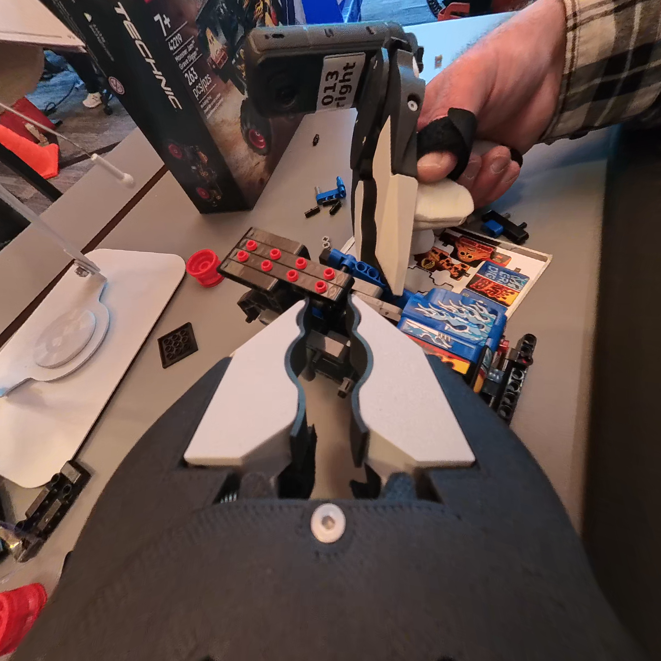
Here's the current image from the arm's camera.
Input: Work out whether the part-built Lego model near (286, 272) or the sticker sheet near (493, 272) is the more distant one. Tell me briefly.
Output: The sticker sheet is further.
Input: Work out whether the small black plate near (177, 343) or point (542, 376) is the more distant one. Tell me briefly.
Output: The small black plate near (177, 343) is further.
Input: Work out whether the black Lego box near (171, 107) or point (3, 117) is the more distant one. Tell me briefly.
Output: Point (3, 117) is further.
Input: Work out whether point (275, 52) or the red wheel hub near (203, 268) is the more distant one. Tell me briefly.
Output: The red wheel hub near (203, 268) is further.
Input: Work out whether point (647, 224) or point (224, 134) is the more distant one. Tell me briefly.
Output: Point (224, 134) is further.
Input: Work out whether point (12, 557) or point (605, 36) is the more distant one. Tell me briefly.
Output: Point (12, 557) is further.
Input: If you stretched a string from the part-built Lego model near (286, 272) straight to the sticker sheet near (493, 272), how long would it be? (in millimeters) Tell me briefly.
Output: Somewhere around 162 mm.
